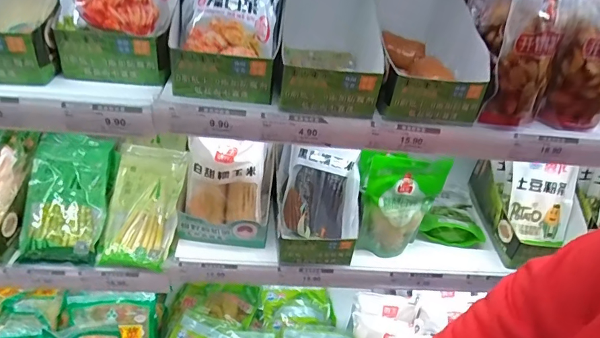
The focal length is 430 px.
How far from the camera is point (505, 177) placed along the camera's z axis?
86.0 centimetres

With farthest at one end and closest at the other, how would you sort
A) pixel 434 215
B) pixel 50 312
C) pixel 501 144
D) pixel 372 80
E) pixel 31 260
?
pixel 50 312 > pixel 434 215 > pixel 31 260 > pixel 501 144 > pixel 372 80

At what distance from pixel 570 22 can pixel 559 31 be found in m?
0.017

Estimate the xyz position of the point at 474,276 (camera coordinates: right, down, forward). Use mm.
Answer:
(325, 200, 798)

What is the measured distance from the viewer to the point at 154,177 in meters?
0.821

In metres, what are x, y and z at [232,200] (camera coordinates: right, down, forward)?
(-0.117, 0.055, 0.742)

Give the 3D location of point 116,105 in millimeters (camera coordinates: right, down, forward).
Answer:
(-235, -82, 551)

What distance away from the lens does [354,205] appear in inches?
30.74

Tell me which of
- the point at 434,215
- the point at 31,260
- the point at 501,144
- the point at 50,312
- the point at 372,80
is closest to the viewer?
the point at 372,80

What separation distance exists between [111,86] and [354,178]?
17.02 inches

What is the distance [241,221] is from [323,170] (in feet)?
0.567

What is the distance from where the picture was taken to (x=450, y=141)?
0.614 meters

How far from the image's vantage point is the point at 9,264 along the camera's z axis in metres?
0.725

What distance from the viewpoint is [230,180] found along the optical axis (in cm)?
70.3

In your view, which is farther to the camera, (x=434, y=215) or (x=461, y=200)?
(x=461, y=200)

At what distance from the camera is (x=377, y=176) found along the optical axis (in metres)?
0.740

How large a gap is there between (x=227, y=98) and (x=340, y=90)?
0.151m

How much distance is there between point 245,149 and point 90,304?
0.530 m

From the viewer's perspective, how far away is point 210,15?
1.867ft

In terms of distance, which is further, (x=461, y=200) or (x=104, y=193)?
(x=461, y=200)

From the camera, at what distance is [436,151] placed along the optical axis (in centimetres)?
63.3

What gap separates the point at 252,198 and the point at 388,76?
12.35 inches

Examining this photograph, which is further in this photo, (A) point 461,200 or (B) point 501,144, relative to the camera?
(A) point 461,200
